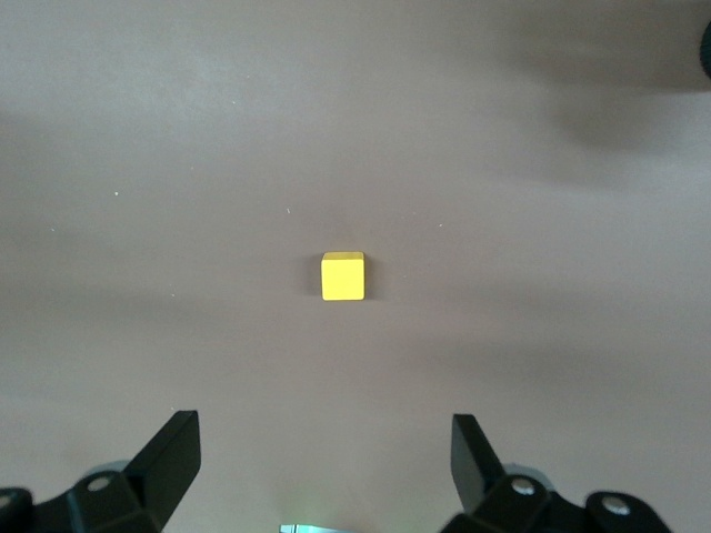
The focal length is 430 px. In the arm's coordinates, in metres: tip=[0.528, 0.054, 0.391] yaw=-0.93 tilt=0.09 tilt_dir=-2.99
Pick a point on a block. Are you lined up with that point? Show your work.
Block: pixel (342, 277)
Where the gripper would land: (359, 260)
Gap right in the picture ≈ -0.019 m
Gap up in the picture ≈ -0.019 m
Picture right, in the arm's axes = (cos(yaw), sin(yaw)) = (cos(-0.93), sin(-0.93)) = (0.598, -0.802)
Picture up, in the arm's axes = (-sin(yaw), cos(yaw)) = (0.802, 0.598)
Move = gap right * picture right + gap up * picture up = -0.019 * (0.598, -0.802) + (-0.019) * (0.802, 0.598) = (-0.027, 0.004) m
Target = tip + move = (0.528, 0.054) + (-0.027, 0.004) = (0.501, 0.058) m
Length of the move = sqrt((-0.027)^2 + 0.004^2) = 0.027 m
Lined up (within 0.02 m)? 0.027 >= 0.02, so no
